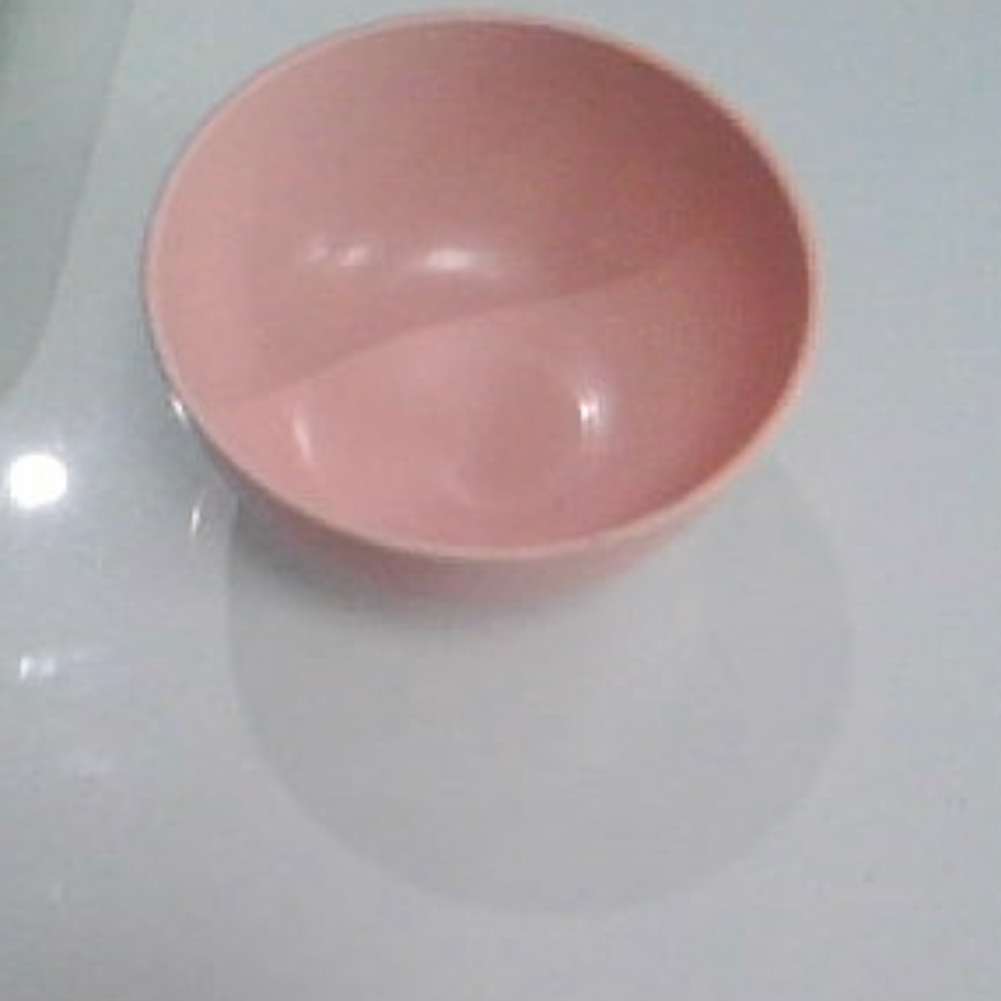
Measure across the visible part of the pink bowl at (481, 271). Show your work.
Actual span ≈ 13.2 cm
Edges: (148, 287), (810, 287)
Span in pixels = 810 - 148 = 662 px
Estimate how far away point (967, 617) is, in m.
0.381
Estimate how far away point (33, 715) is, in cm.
36.9
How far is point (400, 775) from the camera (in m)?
0.364
